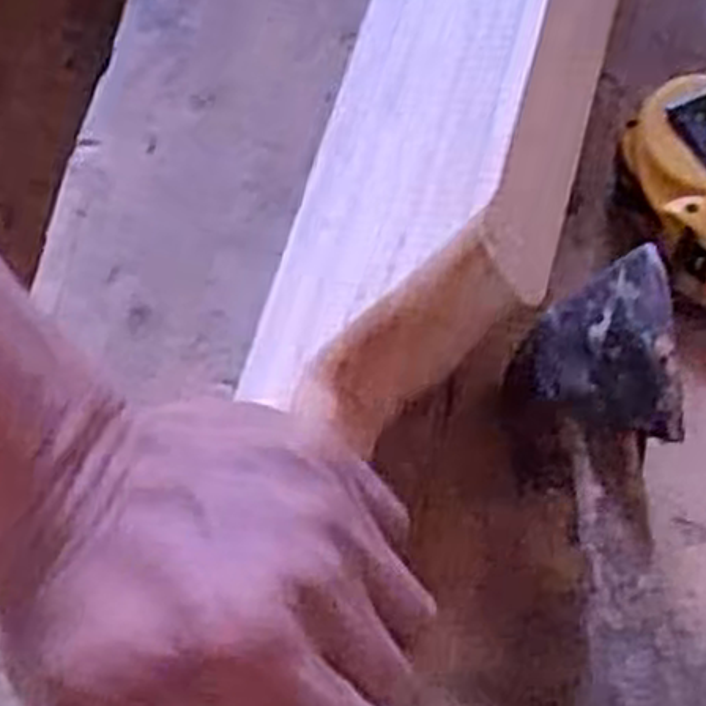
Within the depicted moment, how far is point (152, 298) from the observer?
0.444 m

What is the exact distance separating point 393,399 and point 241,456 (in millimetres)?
68

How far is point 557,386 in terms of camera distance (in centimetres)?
35.6

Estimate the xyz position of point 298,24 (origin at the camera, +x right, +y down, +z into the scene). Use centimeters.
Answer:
(-2.1, -12.8, 50.2)

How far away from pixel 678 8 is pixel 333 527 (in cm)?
28.5

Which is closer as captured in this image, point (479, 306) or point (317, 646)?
point (317, 646)

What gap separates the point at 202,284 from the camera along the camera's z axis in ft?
1.487

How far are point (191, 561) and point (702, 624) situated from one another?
0.174 meters

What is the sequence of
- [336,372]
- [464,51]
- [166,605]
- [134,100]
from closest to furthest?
[166,605] < [336,372] < [464,51] < [134,100]

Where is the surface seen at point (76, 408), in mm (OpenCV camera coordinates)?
(-71, 15, 324)

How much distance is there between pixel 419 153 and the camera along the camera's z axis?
402 millimetres

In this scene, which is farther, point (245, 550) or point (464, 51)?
point (464, 51)

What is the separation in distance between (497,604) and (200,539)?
124 millimetres

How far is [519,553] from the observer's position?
393mm

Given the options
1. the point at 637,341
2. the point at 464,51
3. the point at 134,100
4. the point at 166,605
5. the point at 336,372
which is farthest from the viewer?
the point at 134,100

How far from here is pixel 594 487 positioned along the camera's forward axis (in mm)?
348

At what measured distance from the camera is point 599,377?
0.343 metres

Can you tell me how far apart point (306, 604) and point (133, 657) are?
0.138ft

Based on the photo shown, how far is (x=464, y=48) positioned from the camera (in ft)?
1.386

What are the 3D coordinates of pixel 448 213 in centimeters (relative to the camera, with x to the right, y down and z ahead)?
(2.8, -4.1, 37.3)

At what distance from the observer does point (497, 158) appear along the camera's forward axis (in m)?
0.379

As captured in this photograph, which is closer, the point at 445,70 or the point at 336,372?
the point at 336,372

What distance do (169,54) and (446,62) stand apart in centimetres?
13.2
